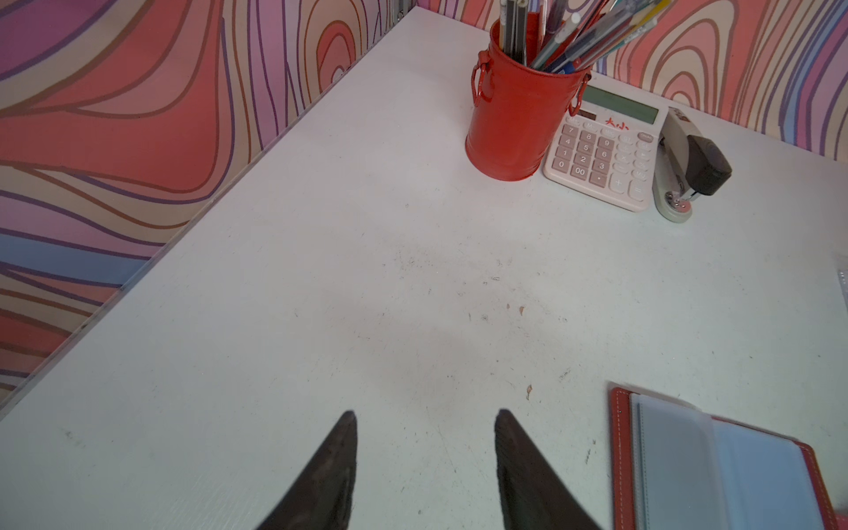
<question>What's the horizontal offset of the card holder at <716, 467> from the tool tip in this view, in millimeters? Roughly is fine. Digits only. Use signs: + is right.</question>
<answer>212</answer>
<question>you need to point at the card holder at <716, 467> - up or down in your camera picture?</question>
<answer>down</answer>
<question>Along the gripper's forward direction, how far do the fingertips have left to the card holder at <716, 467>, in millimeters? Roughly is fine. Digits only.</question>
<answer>66</answer>
